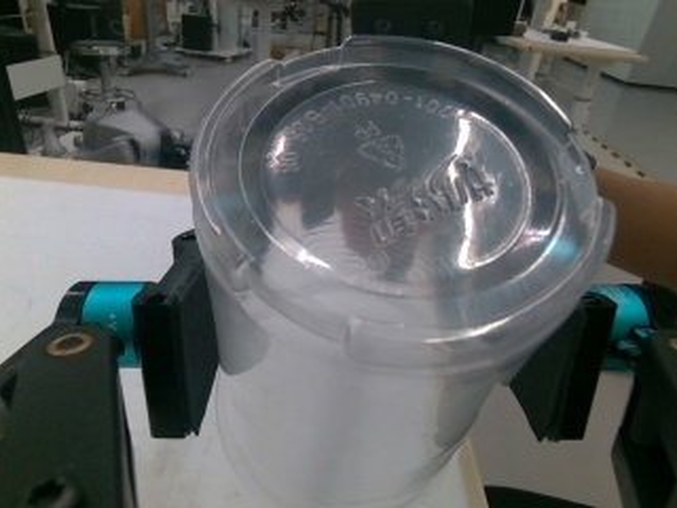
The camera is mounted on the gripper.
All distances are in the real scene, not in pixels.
The estimated distance from the point at (216,479) to the point at (663,98) is 5.43 m.
In the real scene, the point at (147,32) and the point at (56,94) are separated by 1.80 m, point to point.
The photo places the point at (32,123) at a depth of 2.25 m.
Measured from the camera, the closer of the point at (147,32) and the point at (75,259) is the point at (75,259).
